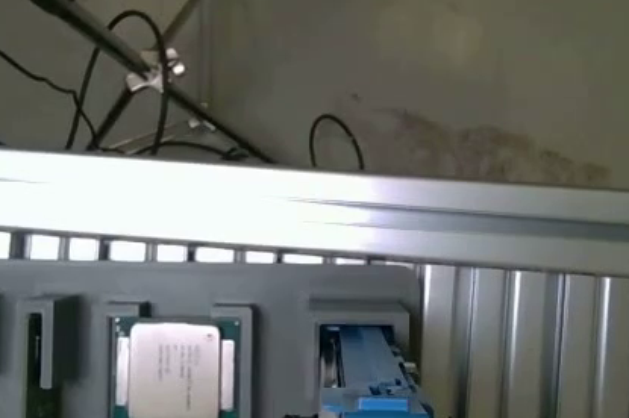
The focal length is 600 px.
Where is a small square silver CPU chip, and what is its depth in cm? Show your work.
Pixel: (175, 356)
Endpoints: (128, 372), (221, 375)
Span in pixels = √((221 - 128)² + (375 - 372)²) = 93 px
Real span ≈ 3.9 cm
Depth = focal length · real span / span in pixels = 600 · 3.9 / 93 = 25.2 cm
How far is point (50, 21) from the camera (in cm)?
114.0
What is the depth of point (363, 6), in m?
1.133
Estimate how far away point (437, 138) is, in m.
1.120
